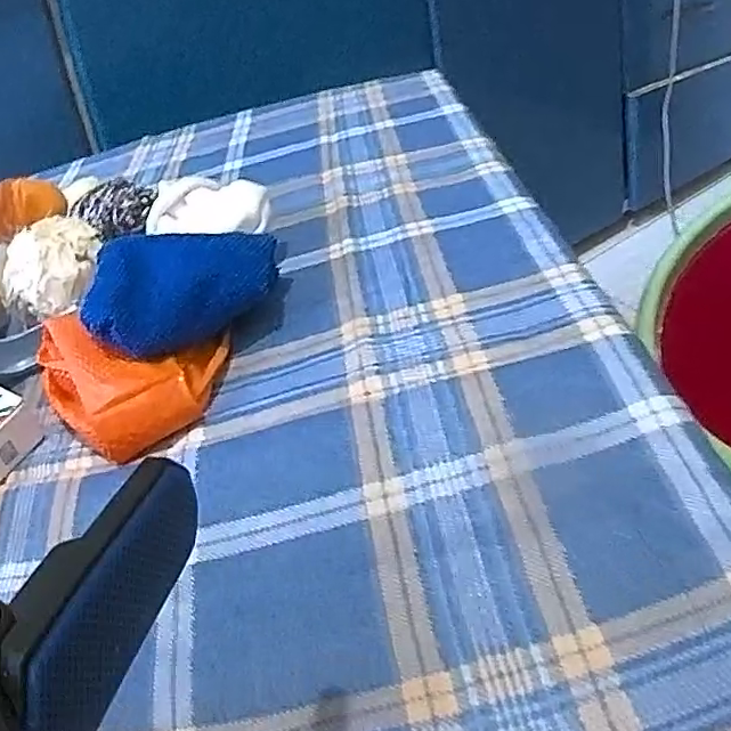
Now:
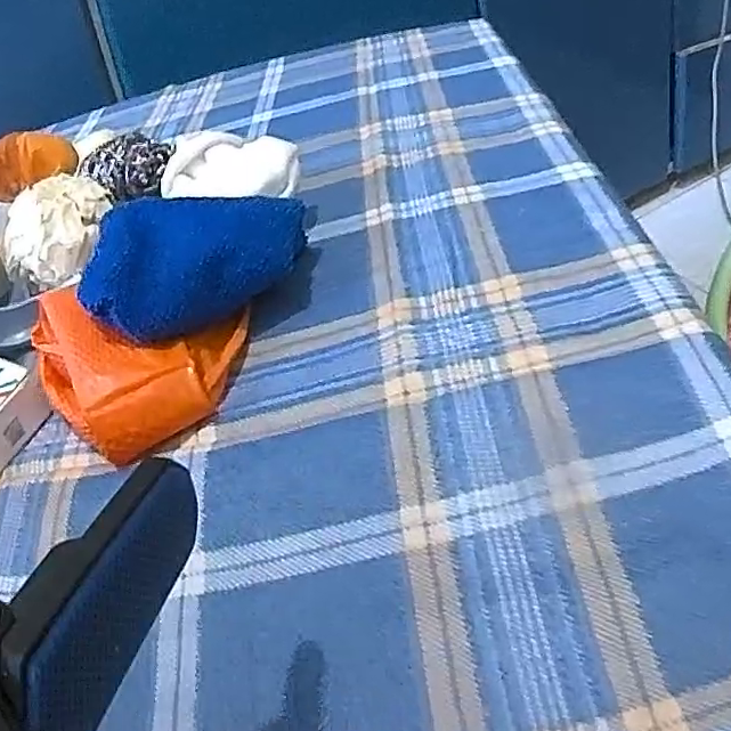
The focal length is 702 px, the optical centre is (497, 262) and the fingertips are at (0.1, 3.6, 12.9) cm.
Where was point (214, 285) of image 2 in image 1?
[200, 307]
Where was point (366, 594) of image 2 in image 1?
[336, 554]
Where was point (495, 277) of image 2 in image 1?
[443, 297]
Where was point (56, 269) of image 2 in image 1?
[53, 301]
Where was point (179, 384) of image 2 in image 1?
[172, 391]
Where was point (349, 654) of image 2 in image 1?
[322, 602]
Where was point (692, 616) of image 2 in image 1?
[612, 560]
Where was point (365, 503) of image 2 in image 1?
[333, 482]
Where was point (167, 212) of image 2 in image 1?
[155, 246]
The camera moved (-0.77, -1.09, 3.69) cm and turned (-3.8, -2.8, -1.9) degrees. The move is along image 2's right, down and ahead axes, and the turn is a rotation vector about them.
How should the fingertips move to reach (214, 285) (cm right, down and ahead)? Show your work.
In image 1: (200, 307)
Lens distortion: large, but it has little effect on this depth
Without the rotation = (200, 307) rotated by (3.8, 2.8, 1.9) degrees = (240, 251)
Shift in y = 251 − 285 = -34 px
Pixels from centre = 251 − 262 = -11 px
Depth = (focal length × move down − pixels from centre × move ahead) ÷ shift = (702 × (-1.09) − (-11) × 3.69) ÷ (-34) = (-765.18 − (-40.59)) ÷ (-34) = -724.59 ÷ (-34) = 21.3 cm
Right of the camera ≈ -9.1 cm
Down from the camera ≈ 0.7 cm
Offset = (right, down, depth) − fingertips = (-9.1, 0.7, 21.3) − (0.1, 3.6, 12.9) = (-9.2, -2.9, 8.4) cm
Between the fingers? no
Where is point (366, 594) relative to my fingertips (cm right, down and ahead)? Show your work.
In image 1: (336, 554)
Lens distortion: large, but it has little effect on this depth
Without the rotation = (336, 554) rotated by (3.8, 2.8, 1.9) degrees = (367, 493)
Shift in y = 493 − 594 = -101 px
Pixels from centre = 493 − 262 = 231 px
Depth = (focal length × move down − pixels from centre × move ahead) ÷ shift = (702 × (-1.09) − 231 × 3.69) ÷ (-101) = (-765.18 − 852.39) ÷ (-101) = -1617.57 ÷ (-101) = 16.0 cm
Right of the camera ≈ -3.3 cm
Down from the camera ≈ 8.4 cm
Offset = (right, down, depth) − fingertips = (-3.3, 8.4, 16.0) − (0.1, 3.6, 12.9) = (-3.4, 4.8, 3.1) cm
Between the fingers? no
